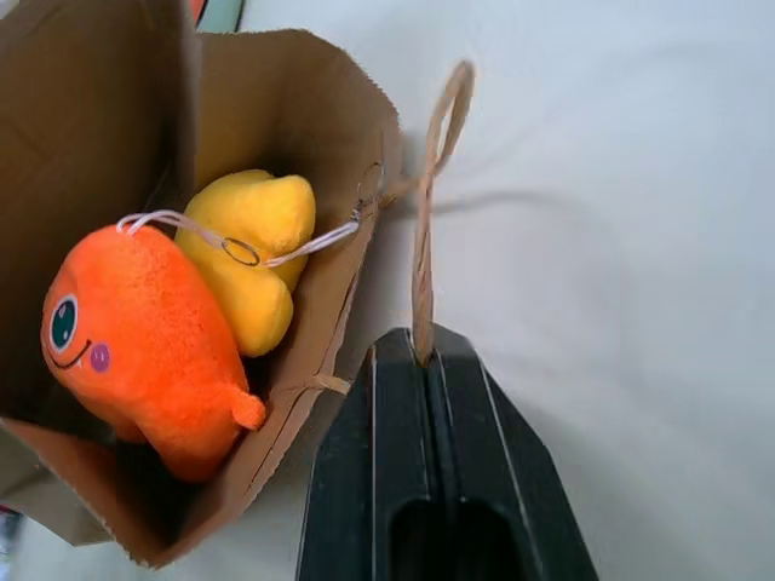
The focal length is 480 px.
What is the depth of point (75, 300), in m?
0.163
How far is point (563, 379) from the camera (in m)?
0.125
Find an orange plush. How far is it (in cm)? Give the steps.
Location: (139, 345)
Opposite edges: (64, 260), (239, 435)
Size in pixels = √((239 - 64)² + (435 - 260)²) = 247 px
Actual size ≈ 8.8 cm
Depth = focal length × actual size / size in pixels = 480 × 8.8 / 247 = 17.1 cm
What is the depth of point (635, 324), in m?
0.117
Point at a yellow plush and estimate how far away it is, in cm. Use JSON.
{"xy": [256, 259], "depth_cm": 18.9}
